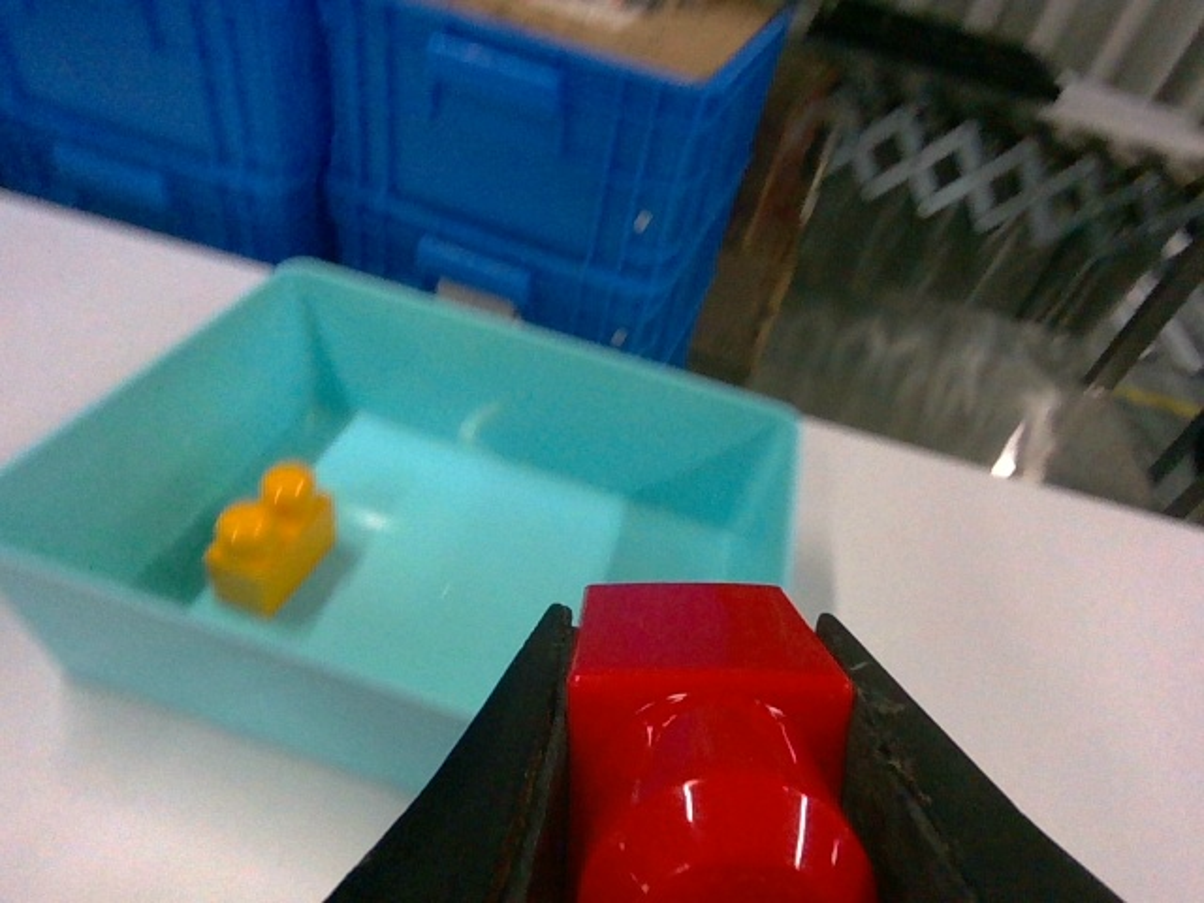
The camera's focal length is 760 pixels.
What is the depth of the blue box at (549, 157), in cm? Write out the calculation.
True size: about 15.5 cm
Endpoints: (546, 250), (553, 39)
Size in pixels = sqrt((553 - 546)^2 + (250 - 39)^2) = 211 px
Distance from the camera = focal length * true size / size in pixels = 760 * 15.5 / 211 = 55.8 cm
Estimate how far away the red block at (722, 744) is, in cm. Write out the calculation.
True size: about 2.8 cm
Endpoints: (570, 744), (843, 744)
Size in pixels = 843 - 570 = 273 px
Distance from the camera = focal length * true size / size in pixels = 760 * 2.8 / 273 = 7.8 cm
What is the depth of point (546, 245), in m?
0.63
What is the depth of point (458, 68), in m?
0.54
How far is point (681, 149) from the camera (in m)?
0.55
